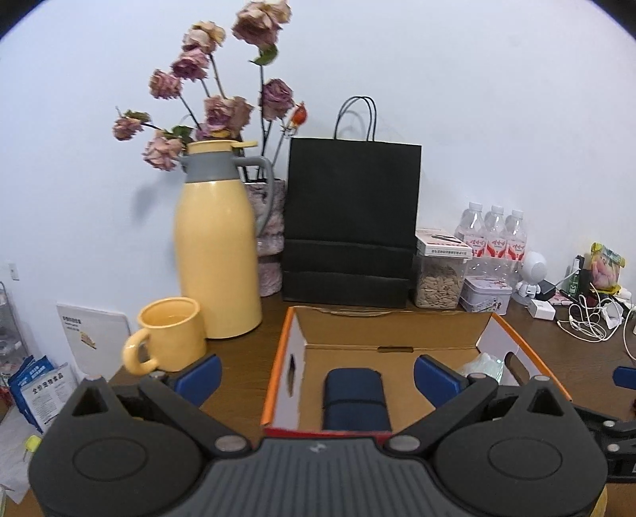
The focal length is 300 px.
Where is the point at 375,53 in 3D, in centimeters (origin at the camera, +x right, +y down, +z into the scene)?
(12.8, -52.9, 50.6)

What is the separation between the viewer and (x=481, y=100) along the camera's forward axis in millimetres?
518

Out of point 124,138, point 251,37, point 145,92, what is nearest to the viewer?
point 251,37

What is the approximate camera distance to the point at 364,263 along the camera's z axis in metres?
0.576

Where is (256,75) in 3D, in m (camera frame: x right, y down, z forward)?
(-0.145, -0.489, 0.545)

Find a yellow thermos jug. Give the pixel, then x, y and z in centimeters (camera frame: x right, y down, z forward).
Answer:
(217,247), at (-15.0, -5.9, 41.7)

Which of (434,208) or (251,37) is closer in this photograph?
(251,37)

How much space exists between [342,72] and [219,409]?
0.684m

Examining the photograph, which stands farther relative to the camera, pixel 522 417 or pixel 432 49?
pixel 432 49

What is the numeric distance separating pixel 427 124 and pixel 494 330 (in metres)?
0.462

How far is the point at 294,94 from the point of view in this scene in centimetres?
56.0

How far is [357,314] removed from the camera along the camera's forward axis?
432 millimetres

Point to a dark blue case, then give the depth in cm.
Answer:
(355, 402), 30.6 cm

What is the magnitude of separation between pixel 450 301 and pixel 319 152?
0.403m

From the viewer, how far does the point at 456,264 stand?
0.550m

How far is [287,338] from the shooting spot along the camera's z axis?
0.353 m

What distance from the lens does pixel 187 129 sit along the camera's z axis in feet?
1.570

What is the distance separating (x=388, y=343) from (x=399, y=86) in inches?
21.71

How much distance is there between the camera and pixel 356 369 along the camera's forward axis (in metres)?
0.368
